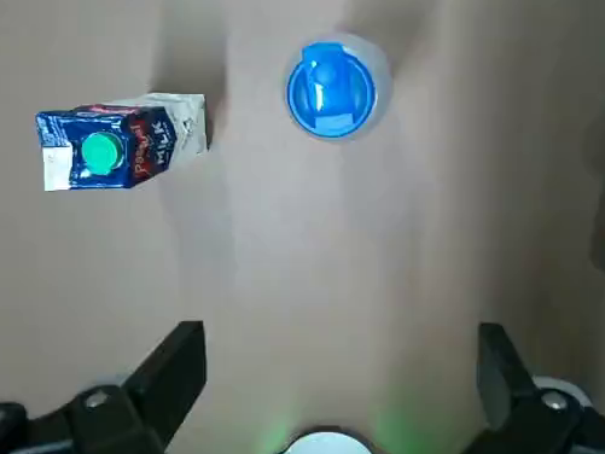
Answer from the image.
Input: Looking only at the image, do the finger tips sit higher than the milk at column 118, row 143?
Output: No.
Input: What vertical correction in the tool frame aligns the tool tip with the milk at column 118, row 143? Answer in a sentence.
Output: In the wrist camera image, the vertical offset of the milk at column 118, row 143 from the gripper's pointing line is 4.9cm up.
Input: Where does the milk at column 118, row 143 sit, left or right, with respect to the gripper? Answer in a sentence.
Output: To reach the milk at column 118, row 143, the hand has to go left.
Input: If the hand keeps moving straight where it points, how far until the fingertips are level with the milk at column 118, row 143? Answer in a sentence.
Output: Measured along the approach axis, the fingertips are short of the milk at column 118, row 143 by 25.7cm.
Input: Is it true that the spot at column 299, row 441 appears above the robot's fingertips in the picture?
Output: No.
